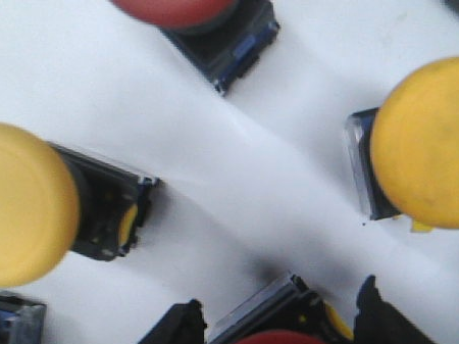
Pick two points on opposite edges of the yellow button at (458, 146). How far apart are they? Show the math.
Actual size ≈ 3.8 cm
Endpoints: (458, 57), (458, 228)
Size in the image = 228 - 57 = 171 px
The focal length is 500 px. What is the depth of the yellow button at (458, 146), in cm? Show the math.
Depth = focal length · actual size / size in the image = 500 · 3.8 / 171 = 11.1 cm
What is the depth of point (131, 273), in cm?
19.2
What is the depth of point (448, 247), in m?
0.187
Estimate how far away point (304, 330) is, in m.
0.147
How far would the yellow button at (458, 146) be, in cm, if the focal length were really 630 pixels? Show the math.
Depth = focal length · actual size / size in the image = 630 · 3.8 / 171 = 14.0 cm
